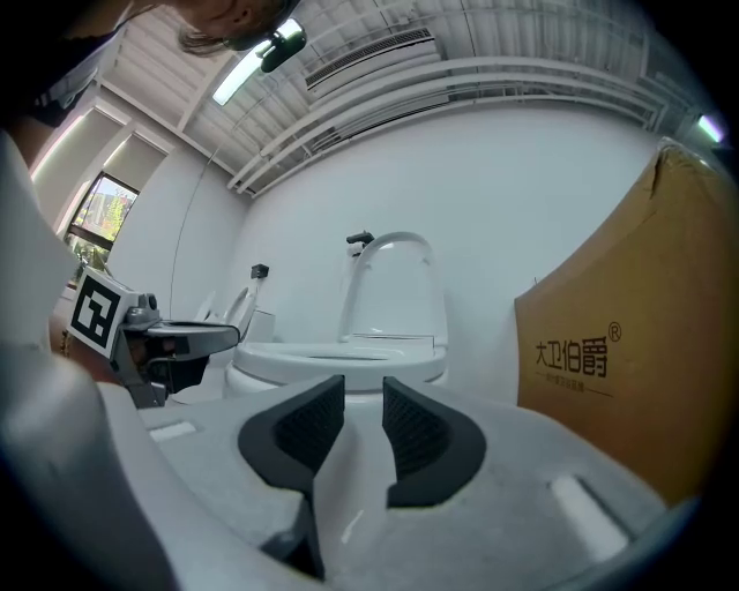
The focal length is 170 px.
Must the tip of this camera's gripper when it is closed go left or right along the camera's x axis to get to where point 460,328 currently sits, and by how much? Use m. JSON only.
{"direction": "right", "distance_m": 0.443}

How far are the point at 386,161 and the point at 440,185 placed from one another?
2.001 feet

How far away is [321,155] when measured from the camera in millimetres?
1695

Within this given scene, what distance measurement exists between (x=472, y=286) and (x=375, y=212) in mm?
807

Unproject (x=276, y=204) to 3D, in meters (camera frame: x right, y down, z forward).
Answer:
(-1.141, -1.113, 1.926)

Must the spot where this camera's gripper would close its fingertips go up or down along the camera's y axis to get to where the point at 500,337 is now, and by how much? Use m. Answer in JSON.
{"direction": "down", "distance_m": 0.148}

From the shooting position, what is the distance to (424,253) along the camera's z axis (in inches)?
28.58

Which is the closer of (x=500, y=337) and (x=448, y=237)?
(x=500, y=337)

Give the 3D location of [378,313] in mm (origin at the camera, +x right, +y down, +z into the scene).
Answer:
(42, 78, 668)

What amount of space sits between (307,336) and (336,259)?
0.57 metres

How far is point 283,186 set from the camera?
2.02 meters

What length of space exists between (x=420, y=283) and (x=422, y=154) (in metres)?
1.22

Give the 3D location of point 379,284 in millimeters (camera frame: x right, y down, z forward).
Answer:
(51, -37, 739)

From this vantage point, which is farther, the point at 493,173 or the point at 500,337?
the point at 493,173

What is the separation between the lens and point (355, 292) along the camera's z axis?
72.6 centimetres

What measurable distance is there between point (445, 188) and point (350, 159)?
3.618 ft

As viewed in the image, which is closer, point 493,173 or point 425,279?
point 425,279

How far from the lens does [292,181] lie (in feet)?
6.36

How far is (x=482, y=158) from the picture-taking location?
0.93 m

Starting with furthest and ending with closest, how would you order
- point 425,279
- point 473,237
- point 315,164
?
point 315,164 → point 473,237 → point 425,279

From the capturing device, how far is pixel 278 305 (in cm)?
134.3

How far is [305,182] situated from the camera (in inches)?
69.60

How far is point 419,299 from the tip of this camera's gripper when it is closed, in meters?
0.55

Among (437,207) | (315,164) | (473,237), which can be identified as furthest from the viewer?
(315,164)

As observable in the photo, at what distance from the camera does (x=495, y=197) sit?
2.733 ft

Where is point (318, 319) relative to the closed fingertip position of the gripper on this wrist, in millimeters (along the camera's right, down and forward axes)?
(-318, 119, 1020)

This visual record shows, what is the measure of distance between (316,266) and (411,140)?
1.42 metres
